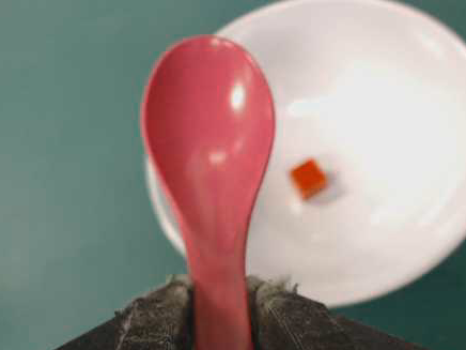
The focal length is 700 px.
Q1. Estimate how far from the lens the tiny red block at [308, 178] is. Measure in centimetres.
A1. 34.5 centimetres

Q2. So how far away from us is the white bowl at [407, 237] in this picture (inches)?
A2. 12.5 inches

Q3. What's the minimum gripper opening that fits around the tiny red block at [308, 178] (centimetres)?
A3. 1.5 centimetres

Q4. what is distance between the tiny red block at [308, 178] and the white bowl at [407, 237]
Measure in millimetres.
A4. 58 millimetres

